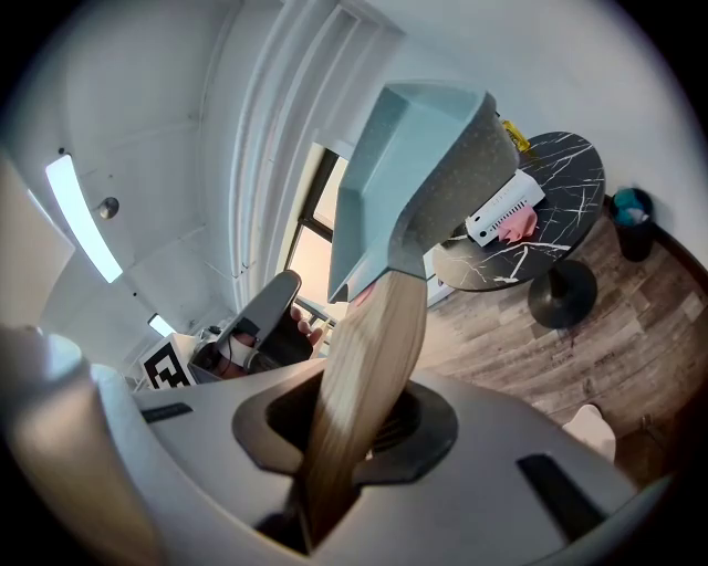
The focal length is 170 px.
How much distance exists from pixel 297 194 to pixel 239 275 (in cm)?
119.1

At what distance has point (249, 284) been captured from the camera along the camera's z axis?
225.8 cm

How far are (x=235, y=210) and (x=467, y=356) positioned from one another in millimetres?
2091

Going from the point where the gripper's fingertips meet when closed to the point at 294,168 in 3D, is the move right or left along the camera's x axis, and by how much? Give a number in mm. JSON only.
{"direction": "left", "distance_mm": 511}

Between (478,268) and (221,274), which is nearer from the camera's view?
(478,268)

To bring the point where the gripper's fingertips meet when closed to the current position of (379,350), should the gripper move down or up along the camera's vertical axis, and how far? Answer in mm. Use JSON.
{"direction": "up", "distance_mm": 27}

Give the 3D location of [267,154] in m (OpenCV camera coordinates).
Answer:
(-0.653, -0.955, 1.023)

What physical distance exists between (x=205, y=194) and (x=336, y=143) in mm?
1987

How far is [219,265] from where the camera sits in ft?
8.97

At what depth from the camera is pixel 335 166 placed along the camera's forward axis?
1454 millimetres

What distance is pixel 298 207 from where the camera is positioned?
67.47 inches

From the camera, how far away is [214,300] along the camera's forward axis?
11.845 ft

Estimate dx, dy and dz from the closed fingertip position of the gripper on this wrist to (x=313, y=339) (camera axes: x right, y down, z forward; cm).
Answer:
(-4.2, 2.3, 9.3)

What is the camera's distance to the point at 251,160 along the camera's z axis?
99.4 cm

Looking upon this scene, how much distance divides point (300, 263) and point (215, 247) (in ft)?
5.16

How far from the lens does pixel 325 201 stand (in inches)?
69.17

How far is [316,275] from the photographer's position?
104.13 inches

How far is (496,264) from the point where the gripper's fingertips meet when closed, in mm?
519

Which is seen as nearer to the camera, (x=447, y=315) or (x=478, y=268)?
(x=478, y=268)

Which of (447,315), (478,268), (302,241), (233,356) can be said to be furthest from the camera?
(302,241)

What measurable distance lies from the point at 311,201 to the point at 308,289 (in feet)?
5.37

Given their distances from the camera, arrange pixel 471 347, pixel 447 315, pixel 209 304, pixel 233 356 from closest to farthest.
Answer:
pixel 233 356, pixel 471 347, pixel 447 315, pixel 209 304

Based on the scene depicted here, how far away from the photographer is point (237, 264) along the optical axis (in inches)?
65.06

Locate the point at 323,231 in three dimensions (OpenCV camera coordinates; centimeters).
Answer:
(-35.6, -58.2, 198.6)

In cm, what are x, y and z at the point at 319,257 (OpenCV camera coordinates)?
(-48.2, -31.9, 236.0)

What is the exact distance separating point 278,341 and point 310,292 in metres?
2.92

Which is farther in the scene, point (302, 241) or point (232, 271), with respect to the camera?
point (302, 241)
